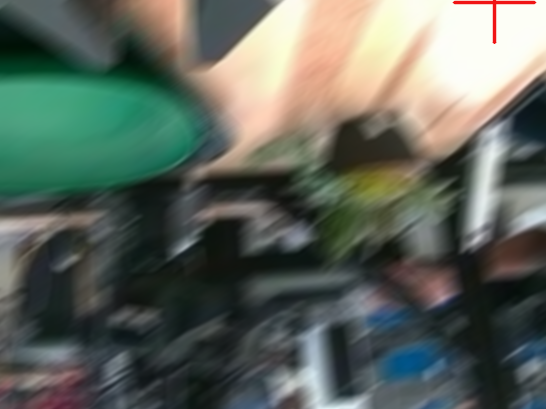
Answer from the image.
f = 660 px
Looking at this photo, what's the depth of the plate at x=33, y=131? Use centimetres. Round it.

around 58 centimeters

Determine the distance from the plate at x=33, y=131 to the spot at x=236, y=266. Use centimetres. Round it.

around 48 centimeters

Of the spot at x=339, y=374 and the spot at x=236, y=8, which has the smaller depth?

the spot at x=236, y=8

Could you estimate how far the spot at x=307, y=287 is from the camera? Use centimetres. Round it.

around 113 centimeters

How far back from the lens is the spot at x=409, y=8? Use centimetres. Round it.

around 46 centimeters

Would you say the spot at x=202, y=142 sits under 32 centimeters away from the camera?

no

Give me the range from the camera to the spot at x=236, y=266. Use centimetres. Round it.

around 100 centimeters

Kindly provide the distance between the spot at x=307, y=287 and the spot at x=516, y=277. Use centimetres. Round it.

around 43 centimeters

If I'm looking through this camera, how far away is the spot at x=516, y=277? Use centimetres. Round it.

around 76 centimeters

